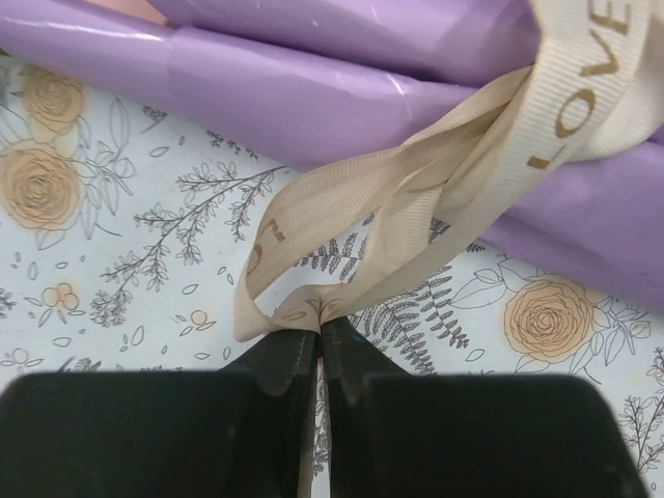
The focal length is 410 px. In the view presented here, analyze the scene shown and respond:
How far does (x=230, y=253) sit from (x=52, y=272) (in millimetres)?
86

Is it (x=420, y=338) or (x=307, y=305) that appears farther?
(x=420, y=338)

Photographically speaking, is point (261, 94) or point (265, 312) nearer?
point (261, 94)

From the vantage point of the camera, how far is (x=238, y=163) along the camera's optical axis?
0.17 meters

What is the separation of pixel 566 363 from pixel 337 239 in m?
0.12

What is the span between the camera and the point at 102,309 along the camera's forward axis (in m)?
0.19

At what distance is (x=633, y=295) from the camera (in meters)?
0.14

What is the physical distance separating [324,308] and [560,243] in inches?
3.21

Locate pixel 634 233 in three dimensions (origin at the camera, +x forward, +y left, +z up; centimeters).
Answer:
(11.8, -9.1, 0.6)

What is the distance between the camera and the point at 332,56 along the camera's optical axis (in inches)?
4.31

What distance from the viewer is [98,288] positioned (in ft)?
0.62

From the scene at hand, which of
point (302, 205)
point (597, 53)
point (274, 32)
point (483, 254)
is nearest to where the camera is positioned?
point (597, 53)

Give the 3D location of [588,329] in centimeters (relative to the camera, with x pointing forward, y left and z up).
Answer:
(18.1, -11.9, -3.5)

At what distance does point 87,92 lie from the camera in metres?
0.17

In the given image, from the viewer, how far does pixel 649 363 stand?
0.601ft

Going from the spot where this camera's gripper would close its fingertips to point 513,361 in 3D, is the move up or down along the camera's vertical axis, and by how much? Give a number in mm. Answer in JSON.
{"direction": "down", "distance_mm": 32}

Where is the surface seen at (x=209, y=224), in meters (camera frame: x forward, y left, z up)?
(0.180, 0.051, 0.012)

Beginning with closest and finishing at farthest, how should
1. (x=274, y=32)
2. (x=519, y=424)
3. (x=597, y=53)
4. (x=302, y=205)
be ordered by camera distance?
(x=519, y=424)
(x=597, y=53)
(x=274, y=32)
(x=302, y=205)

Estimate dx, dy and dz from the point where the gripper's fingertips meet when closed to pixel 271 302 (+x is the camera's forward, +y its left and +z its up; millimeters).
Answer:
(36, 23, -5)

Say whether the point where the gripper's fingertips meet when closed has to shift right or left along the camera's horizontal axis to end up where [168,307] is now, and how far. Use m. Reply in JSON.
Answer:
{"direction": "left", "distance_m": 0.071}

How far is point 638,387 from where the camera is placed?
7.30 inches

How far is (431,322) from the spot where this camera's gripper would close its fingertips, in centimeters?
6.2

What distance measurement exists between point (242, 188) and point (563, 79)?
126mm

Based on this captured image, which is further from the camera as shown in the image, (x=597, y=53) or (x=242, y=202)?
(x=242, y=202)

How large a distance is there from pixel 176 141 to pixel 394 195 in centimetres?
10.4

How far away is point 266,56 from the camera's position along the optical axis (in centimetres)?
10.7
